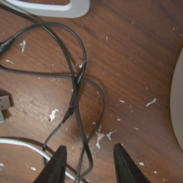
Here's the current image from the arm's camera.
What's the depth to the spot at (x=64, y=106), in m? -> 0.108m
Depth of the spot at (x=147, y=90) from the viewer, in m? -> 0.114m
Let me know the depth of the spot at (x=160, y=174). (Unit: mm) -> 132mm
